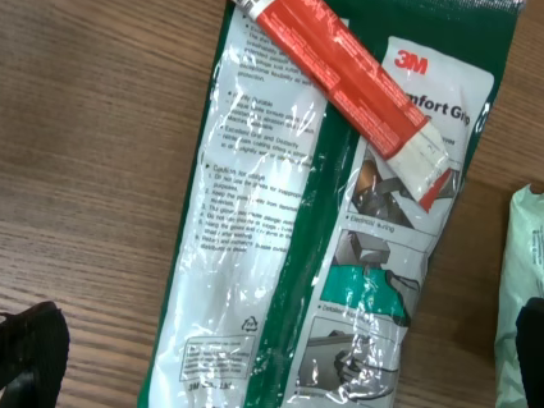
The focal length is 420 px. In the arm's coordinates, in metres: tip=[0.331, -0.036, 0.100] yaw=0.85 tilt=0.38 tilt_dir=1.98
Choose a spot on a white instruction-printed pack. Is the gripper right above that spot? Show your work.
White instruction-printed pack: at (310, 235)
Spot straight below the gripper: (263, 226)
Error right in the picture ≈ 0.022 m
Error up in the picture ≈ -0.006 m
Picture right, in the arm's axes = (cos(yaw), sin(yaw)) = (cos(0.85), sin(0.85)) = (0.660, 0.751)
Picture up, in the arm's axes = (-sin(yaw), cos(yaw)) = (-0.751, 0.660)
Move = error right × picture right + error up × picture up = 0.022 × (0.660, 0.751) + (-0.006) × (-0.751, 0.660) = (0.019, 0.013) m
New position = tip + move = (0.331, -0.036) + (0.019, 0.013) = (0.350, -0.023) m
Distance to move = √(0.019² + 0.013²) = 0.023 m
Lined up (within 0.02 m)? 0.023 ≥ 0.02, so no
